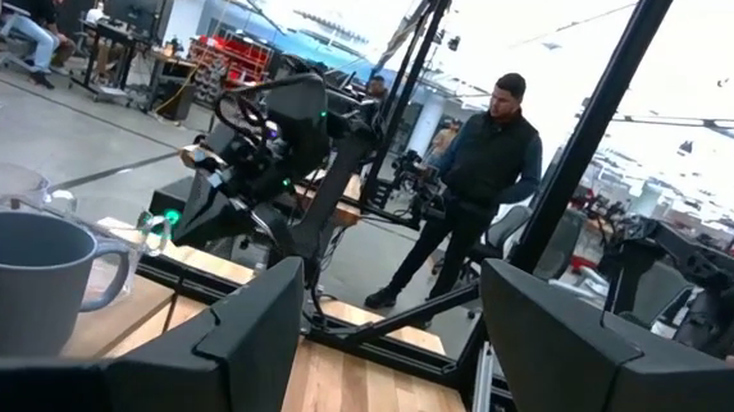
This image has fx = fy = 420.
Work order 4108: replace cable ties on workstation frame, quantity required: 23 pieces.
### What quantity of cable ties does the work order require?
23 pieces

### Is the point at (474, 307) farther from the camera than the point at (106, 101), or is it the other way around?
the point at (106, 101)

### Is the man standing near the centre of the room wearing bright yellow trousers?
No, his trousers are dark.

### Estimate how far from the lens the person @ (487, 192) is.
274 cm

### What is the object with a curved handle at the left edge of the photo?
It is a mug.

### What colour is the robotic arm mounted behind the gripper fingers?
The robotic arm is black.

